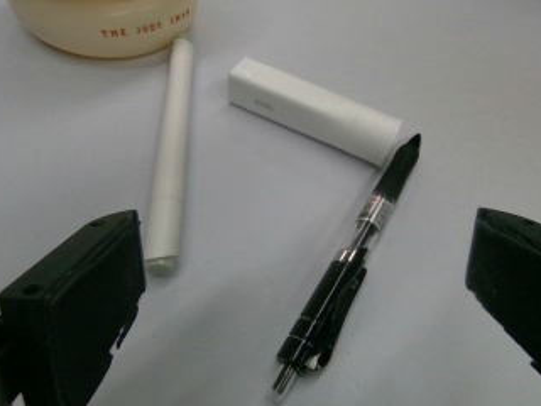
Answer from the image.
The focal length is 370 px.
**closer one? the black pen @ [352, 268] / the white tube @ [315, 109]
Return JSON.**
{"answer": "black pen"}

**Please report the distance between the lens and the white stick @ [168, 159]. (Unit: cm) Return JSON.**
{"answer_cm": 16.5}

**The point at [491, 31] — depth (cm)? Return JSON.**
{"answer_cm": 29.4}

